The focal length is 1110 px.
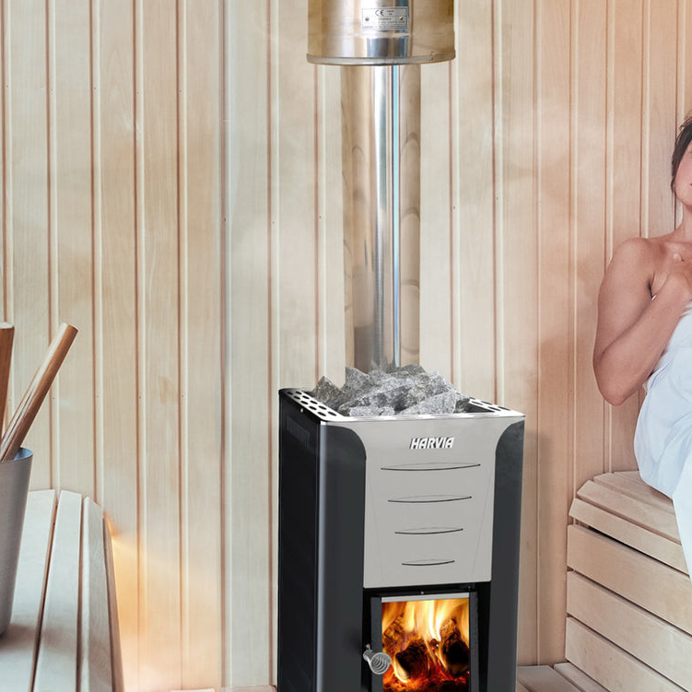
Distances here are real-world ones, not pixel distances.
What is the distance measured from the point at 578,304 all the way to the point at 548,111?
0.41 meters

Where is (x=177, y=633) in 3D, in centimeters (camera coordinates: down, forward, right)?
(57, 222, -33)

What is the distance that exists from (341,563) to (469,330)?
0.73m

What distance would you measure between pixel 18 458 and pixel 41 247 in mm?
1145

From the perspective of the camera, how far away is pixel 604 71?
92.2 inches

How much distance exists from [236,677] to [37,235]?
0.96 m

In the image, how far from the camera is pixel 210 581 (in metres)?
2.23

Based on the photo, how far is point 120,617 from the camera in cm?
221

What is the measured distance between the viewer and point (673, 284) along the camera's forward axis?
2.27 metres

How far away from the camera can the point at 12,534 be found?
104 cm

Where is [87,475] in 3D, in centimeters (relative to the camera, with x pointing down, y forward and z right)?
(25, 217, -50)

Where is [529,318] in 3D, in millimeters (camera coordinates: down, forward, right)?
(-59, 2331, 389)

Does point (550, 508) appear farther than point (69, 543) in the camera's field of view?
Yes

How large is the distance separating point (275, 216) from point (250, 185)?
78mm

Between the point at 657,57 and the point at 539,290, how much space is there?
570 millimetres

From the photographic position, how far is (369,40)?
1879mm

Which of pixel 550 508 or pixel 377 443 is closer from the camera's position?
pixel 377 443

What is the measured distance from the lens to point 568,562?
237 centimetres

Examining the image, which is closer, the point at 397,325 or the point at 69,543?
the point at 69,543

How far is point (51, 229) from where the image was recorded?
2.14 metres

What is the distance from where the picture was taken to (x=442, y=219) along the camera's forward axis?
2303 mm
